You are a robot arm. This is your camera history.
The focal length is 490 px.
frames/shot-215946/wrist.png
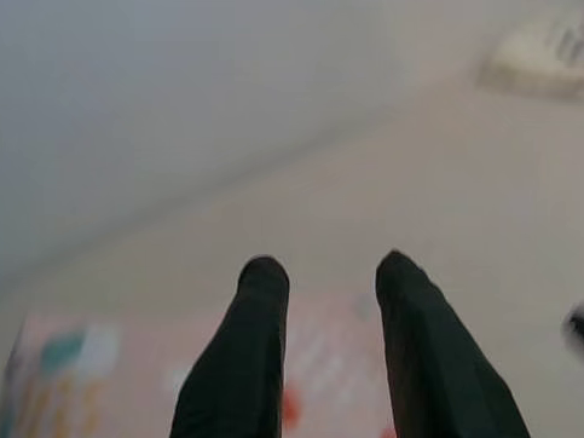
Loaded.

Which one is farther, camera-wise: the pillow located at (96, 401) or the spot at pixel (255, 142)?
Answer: the spot at pixel (255, 142)
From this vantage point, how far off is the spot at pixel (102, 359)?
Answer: 0.408 meters
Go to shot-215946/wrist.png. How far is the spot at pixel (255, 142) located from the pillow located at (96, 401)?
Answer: 0.626 meters
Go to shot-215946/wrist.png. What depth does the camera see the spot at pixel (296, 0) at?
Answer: 0.860 meters
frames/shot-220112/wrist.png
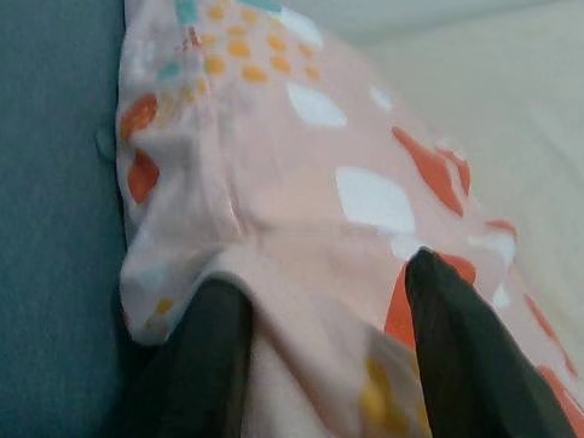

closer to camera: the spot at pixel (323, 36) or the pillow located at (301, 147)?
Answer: the pillow located at (301, 147)
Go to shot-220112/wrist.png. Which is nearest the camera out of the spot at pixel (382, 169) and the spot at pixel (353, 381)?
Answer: the spot at pixel (353, 381)
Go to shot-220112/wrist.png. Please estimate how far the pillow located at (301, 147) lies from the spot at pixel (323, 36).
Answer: 0.152 meters
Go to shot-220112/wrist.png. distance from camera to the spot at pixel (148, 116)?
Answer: 0.259 meters
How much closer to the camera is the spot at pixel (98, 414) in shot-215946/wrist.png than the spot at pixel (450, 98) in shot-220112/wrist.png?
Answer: 0.260 meters
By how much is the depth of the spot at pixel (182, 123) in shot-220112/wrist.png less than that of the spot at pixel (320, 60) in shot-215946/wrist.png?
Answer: 0.707 meters
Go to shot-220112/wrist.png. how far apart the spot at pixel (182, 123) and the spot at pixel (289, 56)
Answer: 0.093 meters
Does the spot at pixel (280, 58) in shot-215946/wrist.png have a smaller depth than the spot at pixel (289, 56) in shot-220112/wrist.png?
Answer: nope
